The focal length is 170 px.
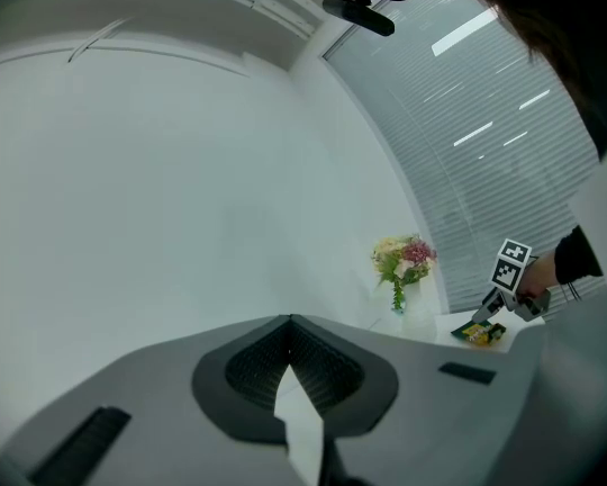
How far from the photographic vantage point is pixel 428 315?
413mm

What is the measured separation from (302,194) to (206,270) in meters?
0.438

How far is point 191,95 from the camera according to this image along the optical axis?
1.363 ft

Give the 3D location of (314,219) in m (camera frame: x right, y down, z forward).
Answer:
(0.040, -0.086, 0.627)

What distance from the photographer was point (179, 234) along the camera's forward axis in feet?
1.065

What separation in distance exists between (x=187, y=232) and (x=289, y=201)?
344 millimetres

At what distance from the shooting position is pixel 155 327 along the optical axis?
24.6 cm

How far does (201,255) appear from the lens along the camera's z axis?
348 millimetres

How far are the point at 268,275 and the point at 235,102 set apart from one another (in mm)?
702

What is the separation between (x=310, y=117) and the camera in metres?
0.895

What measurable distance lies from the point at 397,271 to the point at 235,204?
1.508ft

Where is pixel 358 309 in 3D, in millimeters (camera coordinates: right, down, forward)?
(221, 270, 653)

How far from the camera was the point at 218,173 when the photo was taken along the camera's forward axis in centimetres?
42.7

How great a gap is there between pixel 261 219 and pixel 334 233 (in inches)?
12.62

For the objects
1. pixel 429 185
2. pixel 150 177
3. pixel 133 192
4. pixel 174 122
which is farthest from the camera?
pixel 429 185

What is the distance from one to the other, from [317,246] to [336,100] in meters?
0.835

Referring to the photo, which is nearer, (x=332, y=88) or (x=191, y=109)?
(x=191, y=109)

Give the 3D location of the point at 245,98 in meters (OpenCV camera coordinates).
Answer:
(-0.249, -0.651, 0.589)

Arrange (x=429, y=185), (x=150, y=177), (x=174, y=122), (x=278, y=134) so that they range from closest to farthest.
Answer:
(x=150, y=177) < (x=174, y=122) < (x=429, y=185) < (x=278, y=134)

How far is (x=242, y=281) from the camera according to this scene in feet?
1.298

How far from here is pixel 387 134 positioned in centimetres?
65.0

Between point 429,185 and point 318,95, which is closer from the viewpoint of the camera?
point 429,185

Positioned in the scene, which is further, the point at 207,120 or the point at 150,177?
the point at 207,120
